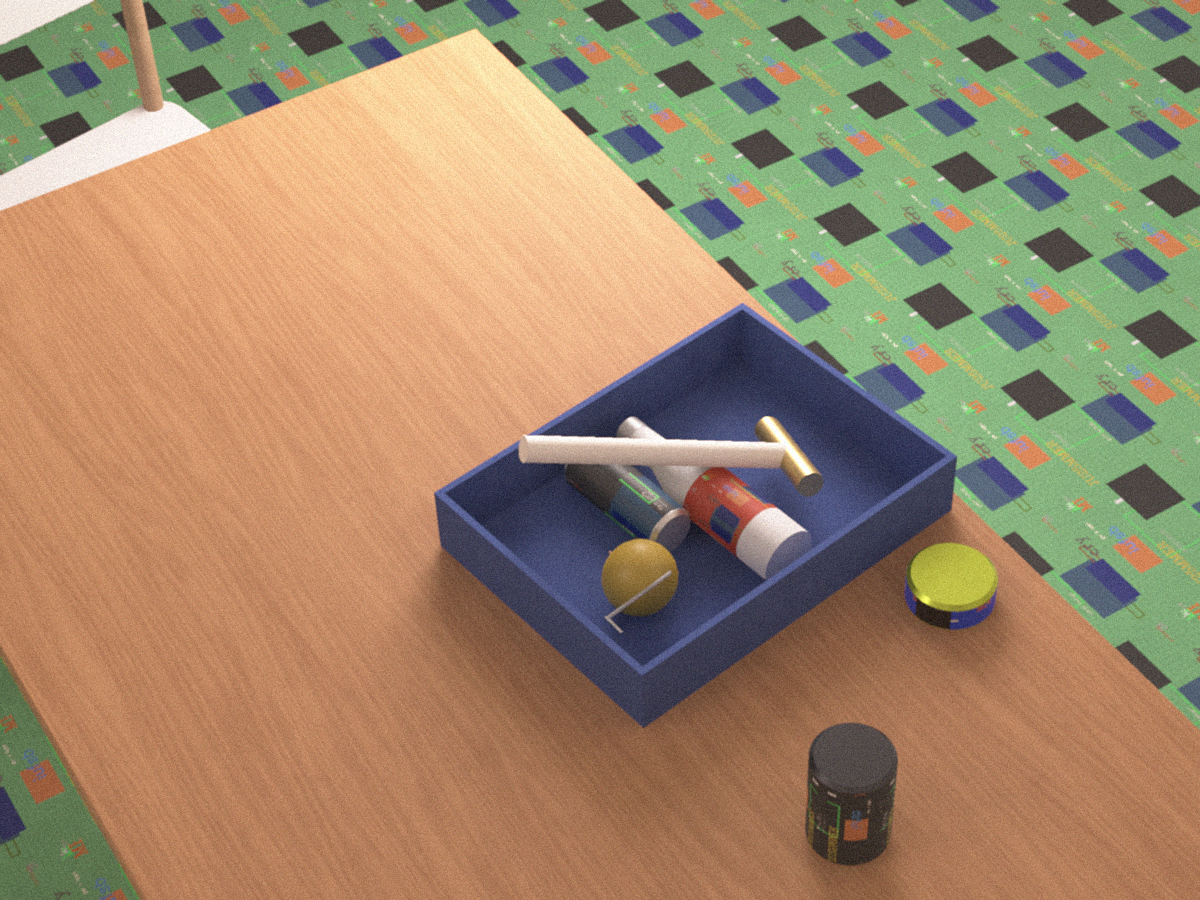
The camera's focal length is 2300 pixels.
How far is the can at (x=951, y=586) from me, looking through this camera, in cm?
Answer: 213 centimetres.
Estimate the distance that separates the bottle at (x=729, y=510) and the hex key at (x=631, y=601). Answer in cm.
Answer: 14 centimetres.
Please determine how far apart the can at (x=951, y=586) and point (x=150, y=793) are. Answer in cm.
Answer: 75 centimetres.
